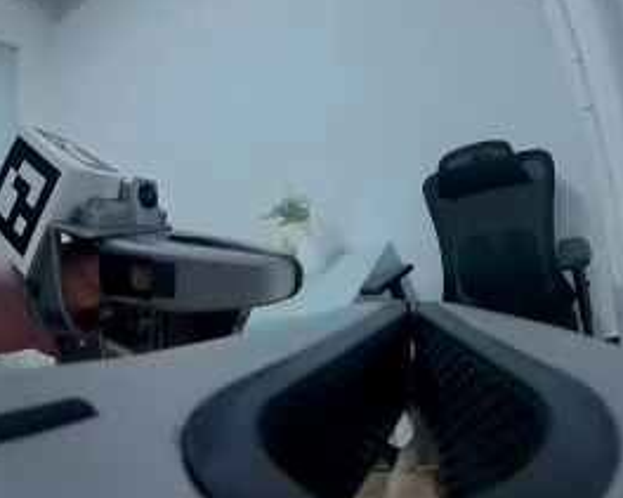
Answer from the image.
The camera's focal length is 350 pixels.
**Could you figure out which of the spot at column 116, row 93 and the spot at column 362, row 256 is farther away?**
The spot at column 116, row 93.

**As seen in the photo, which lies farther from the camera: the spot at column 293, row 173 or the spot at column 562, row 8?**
The spot at column 293, row 173.

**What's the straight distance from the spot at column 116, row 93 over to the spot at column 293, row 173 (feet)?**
4.3 feet.

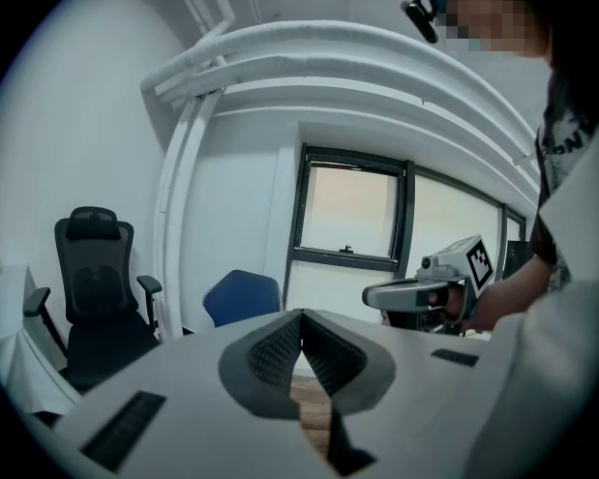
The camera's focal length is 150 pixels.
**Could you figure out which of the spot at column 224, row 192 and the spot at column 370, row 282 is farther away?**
The spot at column 370, row 282.

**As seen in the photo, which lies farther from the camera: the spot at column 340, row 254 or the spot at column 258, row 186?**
The spot at column 340, row 254.

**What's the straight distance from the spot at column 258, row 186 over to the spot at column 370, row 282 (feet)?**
3.7 feet.

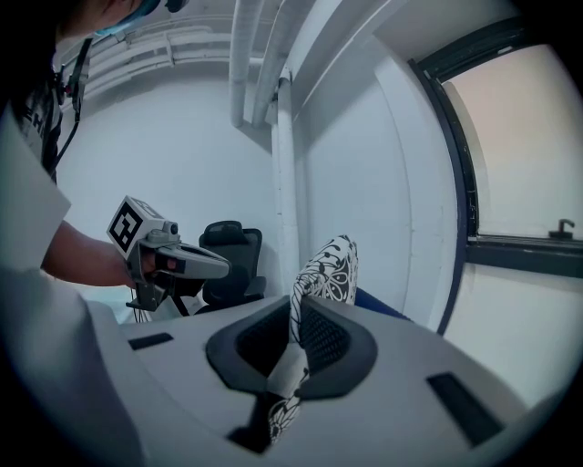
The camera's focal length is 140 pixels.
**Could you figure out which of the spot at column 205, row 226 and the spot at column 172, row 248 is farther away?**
The spot at column 205, row 226.

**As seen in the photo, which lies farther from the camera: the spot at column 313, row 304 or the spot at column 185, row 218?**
The spot at column 185, row 218.

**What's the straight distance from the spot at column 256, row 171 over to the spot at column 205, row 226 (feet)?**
2.2 feet.

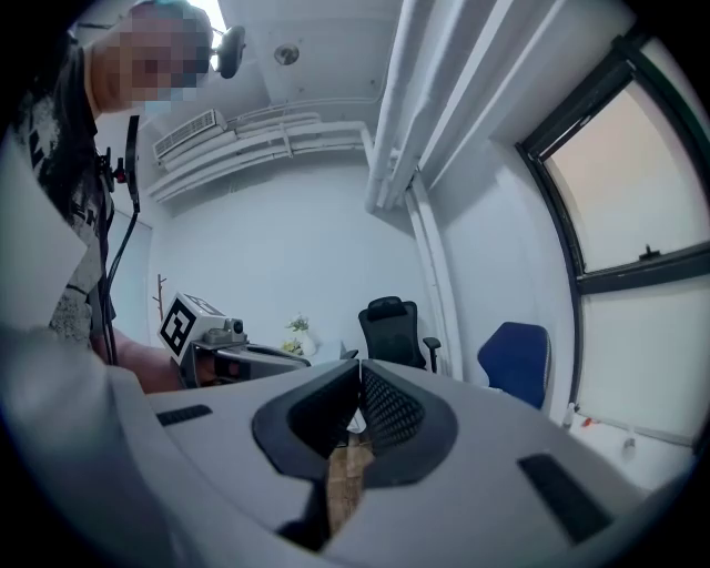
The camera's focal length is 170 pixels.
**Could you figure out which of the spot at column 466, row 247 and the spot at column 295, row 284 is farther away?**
The spot at column 295, row 284.

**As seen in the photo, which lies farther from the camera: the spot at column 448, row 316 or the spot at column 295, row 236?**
The spot at column 295, row 236.

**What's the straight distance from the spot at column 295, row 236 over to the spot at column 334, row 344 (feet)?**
3.7 feet.

